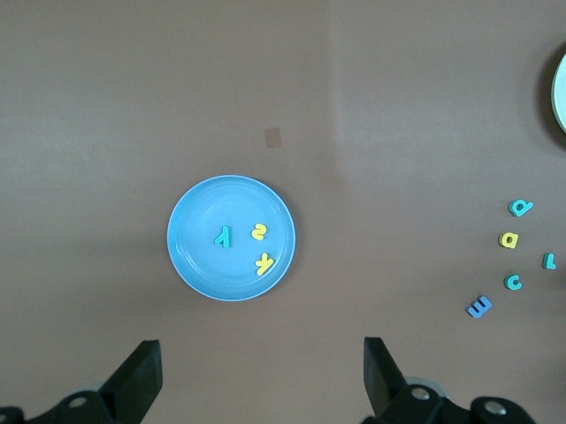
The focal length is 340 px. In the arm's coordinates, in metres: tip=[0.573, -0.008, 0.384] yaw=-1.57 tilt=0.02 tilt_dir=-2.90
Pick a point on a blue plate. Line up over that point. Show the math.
Blue plate: at (217, 243)
Going straight down, the gripper lands at: (278, 229)
Offset right in the picture: about -0.098 m
Offset up in the picture: about -0.020 m
Picture right, in the arm's axes = (cos(yaw), sin(yaw)) = (cos(-1.57), sin(-1.57)) = (0.001, -1.000)
Picture up, in the arm's axes = (-sin(yaw), cos(yaw)) = (1.000, 0.001)
Move = offset right * picture right + offset up * picture up = -0.098 * (0.001, -1.000) + (-0.020) * (1.000, 0.001) = (-0.020, 0.098) m
New position = tip + move = (0.573, -0.008) + (-0.020, 0.098) = (0.553, 0.090) m
Length of the move = sqrt((-0.020)^2 + 0.098^2) = 0.100 m
Lined up before moving (within 0.02 m)? 0.100 >= 0.02, so no
